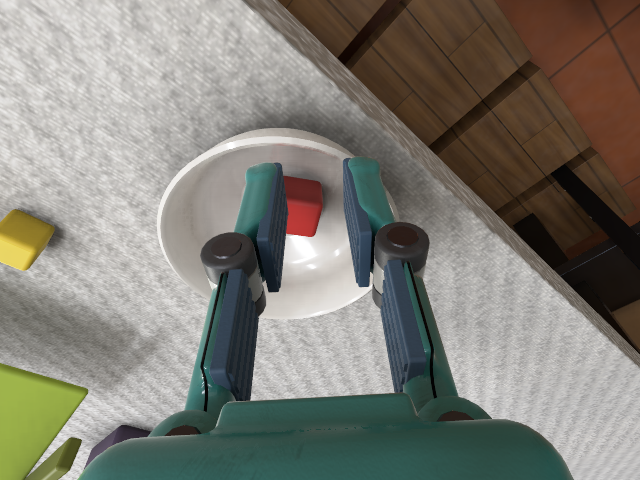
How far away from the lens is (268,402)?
0.062 meters

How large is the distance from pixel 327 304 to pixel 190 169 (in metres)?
0.113

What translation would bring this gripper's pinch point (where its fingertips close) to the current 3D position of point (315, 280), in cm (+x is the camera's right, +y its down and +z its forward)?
(-0.1, 3.7, 9.8)

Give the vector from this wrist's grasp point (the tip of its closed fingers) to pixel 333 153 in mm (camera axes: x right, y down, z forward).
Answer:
(7, -24, 17)

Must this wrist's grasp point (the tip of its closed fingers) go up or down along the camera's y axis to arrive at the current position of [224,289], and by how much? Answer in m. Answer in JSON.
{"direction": "down", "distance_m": 0.024}

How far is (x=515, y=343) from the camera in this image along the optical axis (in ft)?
1.098

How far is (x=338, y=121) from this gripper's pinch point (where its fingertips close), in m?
0.076

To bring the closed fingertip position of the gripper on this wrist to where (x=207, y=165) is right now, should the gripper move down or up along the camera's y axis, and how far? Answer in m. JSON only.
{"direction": "up", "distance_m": 0.025}

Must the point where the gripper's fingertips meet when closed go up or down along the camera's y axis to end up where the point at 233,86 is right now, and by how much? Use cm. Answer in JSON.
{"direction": "up", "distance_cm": 6.3}

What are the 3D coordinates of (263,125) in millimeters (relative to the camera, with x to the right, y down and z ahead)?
(-29, -59, 192)

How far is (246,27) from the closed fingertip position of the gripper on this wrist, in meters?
0.091

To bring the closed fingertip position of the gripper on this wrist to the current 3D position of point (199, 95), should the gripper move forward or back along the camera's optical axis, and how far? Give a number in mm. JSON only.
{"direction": "forward", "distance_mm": 45}

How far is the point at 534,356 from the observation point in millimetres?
351

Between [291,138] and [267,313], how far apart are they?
0.379 ft

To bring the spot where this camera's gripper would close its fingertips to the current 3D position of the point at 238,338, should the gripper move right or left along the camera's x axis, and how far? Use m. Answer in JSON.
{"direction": "left", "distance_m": 0.017}

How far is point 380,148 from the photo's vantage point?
0.203m

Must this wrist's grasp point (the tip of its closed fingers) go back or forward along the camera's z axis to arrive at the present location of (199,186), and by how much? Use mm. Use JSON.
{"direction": "forward", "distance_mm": 56}

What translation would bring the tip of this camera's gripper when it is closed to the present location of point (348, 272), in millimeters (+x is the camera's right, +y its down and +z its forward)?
(19, 31, 88)

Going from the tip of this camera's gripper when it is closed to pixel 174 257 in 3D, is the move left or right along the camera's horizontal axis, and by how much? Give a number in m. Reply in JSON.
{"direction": "left", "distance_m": 0.073}

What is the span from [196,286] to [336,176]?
0.098 metres
